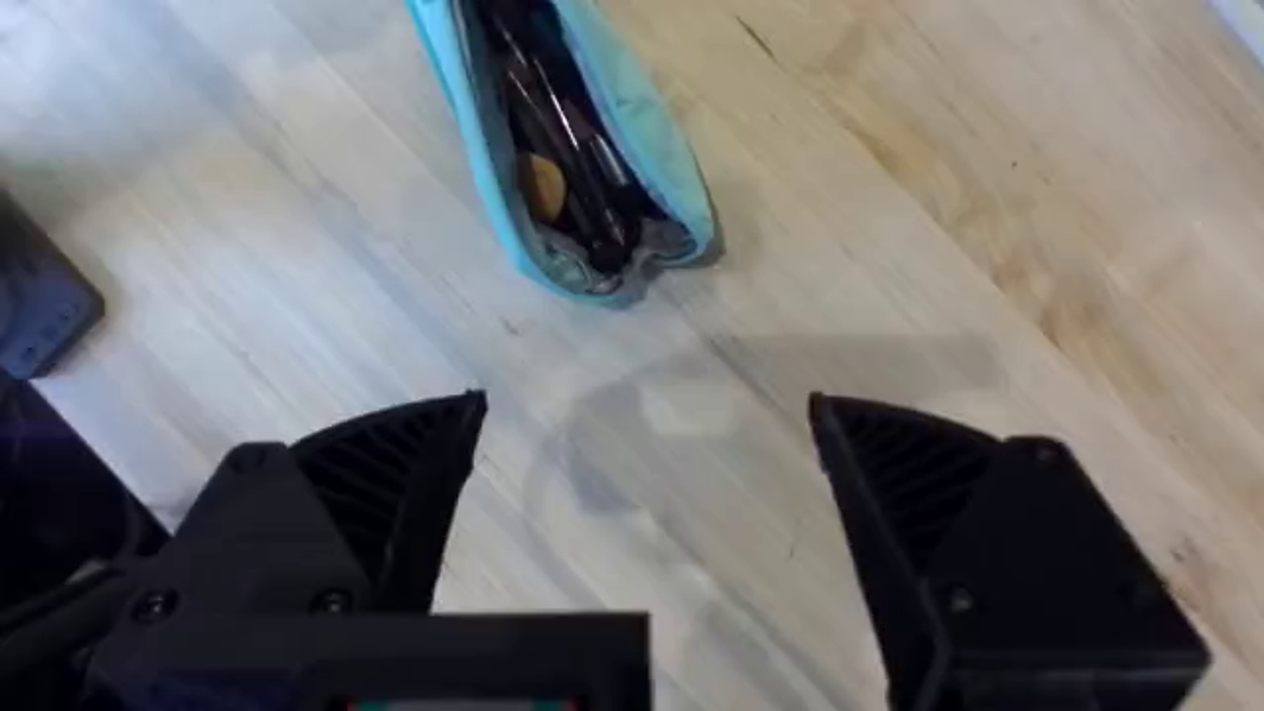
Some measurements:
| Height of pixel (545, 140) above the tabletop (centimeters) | 4 |
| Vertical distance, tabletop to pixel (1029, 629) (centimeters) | 33 |
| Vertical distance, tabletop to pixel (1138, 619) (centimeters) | 33 |
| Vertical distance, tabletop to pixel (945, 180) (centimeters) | 0 |
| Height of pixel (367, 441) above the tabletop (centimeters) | 29 |
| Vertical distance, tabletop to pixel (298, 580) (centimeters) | 32 |
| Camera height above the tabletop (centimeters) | 41 |
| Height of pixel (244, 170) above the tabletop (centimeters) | 0 |
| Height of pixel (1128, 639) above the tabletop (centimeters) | 33 |
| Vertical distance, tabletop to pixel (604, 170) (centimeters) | 3 |
